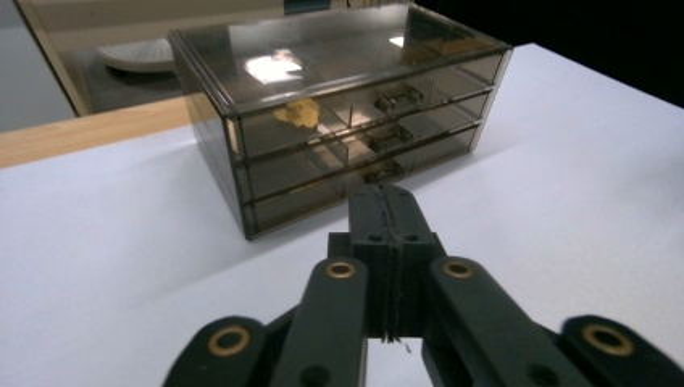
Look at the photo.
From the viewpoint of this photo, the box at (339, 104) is 21.9 cm away.
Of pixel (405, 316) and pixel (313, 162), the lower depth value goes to pixel (405, 316).
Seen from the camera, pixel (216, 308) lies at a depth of 21.4 cm.
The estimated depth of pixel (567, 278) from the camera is 24.8 cm.
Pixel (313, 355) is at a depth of 5.0 cm.
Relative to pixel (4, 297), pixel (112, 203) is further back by 5.7 cm.
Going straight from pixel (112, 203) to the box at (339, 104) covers 19.3 cm.
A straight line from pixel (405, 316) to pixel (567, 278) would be 22.3 cm long.
